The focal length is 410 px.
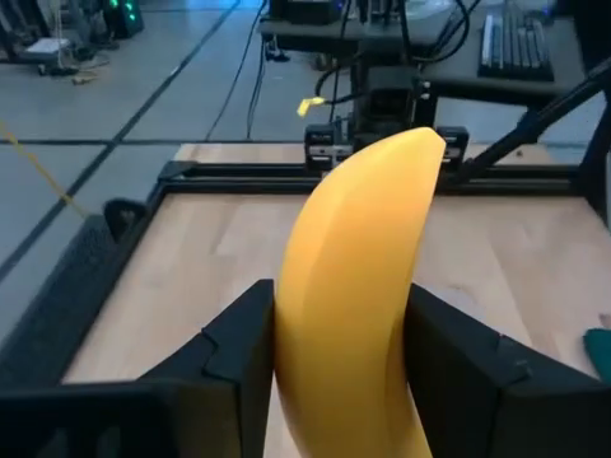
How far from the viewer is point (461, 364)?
0.070 meters

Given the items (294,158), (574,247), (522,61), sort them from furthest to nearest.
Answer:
(522,61), (294,158), (574,247)

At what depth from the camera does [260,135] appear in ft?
9.142

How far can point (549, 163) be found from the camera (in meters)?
0.760

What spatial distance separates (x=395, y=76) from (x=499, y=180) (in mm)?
380

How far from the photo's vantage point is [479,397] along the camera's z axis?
0.065m

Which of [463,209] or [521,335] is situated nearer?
[521,335]

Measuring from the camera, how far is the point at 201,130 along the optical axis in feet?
9.411

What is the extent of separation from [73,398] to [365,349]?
0.193 feet

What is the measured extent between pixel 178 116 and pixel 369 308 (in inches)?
127.49

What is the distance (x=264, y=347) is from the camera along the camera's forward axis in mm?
78

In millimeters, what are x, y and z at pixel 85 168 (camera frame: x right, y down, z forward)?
(-1333, -366, 2493)

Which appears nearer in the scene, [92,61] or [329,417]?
[329,417]

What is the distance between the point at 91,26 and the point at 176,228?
4624mm

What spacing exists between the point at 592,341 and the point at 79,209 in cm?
232.5

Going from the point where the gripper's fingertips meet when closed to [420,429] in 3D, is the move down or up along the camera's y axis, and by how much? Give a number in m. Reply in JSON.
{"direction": "down", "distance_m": 0.025}

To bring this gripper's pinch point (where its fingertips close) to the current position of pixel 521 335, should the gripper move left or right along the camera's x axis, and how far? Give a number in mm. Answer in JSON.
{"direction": "right", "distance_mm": 248}

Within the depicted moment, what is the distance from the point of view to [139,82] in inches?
141.60

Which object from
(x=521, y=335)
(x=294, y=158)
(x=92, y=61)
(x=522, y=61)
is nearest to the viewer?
(x=521, y=335)

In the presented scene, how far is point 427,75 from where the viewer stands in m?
0.971

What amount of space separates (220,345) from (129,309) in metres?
0.523

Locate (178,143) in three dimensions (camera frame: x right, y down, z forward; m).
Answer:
(-0.837, -0.567, 2.728)

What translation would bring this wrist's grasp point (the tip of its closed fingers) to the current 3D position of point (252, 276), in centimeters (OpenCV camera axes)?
(-8.4, 4.7, 46.9)

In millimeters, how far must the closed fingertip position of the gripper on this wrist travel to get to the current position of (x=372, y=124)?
376

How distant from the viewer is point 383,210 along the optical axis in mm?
85

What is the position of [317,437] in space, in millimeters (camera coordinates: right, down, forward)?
(2, 43, 85)
